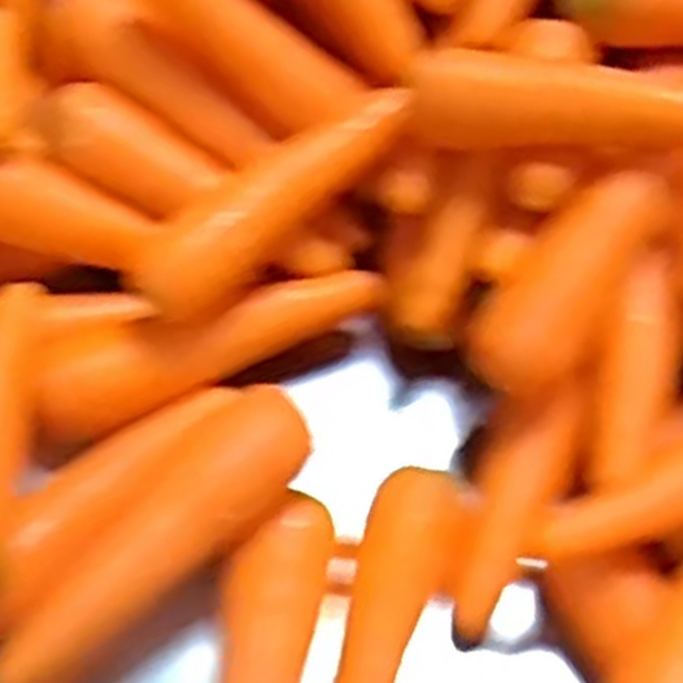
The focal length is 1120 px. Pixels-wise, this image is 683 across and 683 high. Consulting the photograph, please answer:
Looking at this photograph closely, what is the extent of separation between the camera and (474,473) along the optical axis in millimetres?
549

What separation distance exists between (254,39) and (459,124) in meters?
0.12

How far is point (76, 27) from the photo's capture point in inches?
22.55

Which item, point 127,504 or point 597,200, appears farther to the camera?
point 597,200

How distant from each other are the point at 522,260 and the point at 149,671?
0.836 ft

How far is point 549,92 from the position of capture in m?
0.51

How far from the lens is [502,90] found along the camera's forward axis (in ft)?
1.68

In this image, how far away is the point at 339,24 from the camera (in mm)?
623

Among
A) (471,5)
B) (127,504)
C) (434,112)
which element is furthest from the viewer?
(471,5)

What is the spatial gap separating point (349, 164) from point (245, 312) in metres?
0.09

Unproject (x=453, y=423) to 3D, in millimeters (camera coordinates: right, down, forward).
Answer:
(60, 44, 601)

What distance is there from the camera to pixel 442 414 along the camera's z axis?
23.78 inches

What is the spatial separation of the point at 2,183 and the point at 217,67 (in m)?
0.12

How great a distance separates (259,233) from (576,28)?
0.636ft

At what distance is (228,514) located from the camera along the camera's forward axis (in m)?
0.47

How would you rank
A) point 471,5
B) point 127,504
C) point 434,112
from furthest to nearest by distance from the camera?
1. point 471,5
2. point 434,112
3. point 127,504

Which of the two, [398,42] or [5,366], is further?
[398,42]

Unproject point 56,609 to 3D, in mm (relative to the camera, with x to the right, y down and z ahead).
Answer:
(-116, 109, 445)

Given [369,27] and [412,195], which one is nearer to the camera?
[412,195]

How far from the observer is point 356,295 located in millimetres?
561

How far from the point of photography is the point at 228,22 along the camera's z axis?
0.57 metres

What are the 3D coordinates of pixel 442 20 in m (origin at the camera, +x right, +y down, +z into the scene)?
(0.054, -0.173, 0.618)

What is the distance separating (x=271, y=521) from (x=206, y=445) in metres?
0.04
